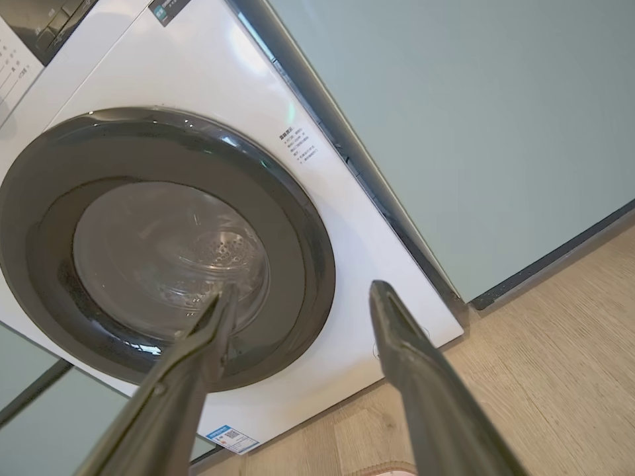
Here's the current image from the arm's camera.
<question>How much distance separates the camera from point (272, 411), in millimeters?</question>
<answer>697 millimeters.</answer>
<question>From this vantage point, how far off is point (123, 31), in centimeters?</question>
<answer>The camera is 37.1 centimeters from point (123, 31).</answer>
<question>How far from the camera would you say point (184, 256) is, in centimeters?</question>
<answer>52.5 centimeters from the camera.</answer>
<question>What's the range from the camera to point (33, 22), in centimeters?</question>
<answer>Maybe 35.6 centimeters.</answer>
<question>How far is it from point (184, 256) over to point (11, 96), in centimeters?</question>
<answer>Roughly 31.2 centimeters.</answer>
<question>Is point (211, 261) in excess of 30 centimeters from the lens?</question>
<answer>Yes</answer>
